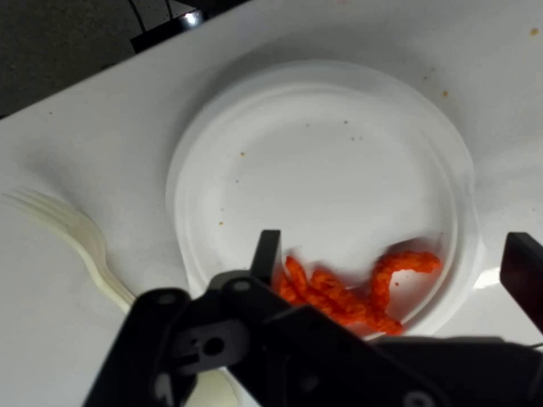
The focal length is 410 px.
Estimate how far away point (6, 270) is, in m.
0.239
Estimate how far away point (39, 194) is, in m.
0.221
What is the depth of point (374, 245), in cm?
20.4
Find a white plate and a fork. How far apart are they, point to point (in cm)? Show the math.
White plate: pixel (321, 156), depth ~ 19.3 cm
Fork: pixel (52, 212), depth ~ 21.2 cm
Gap across the image ~ 14.0 cm
Depth gap = 21.2 - 19.3 = 1.9 cm
Straight-line distance = sqrt(gap across the image**2 + depth gap**2) = sqrt(14.0**2 + 1.9**2) = 14.1 cm
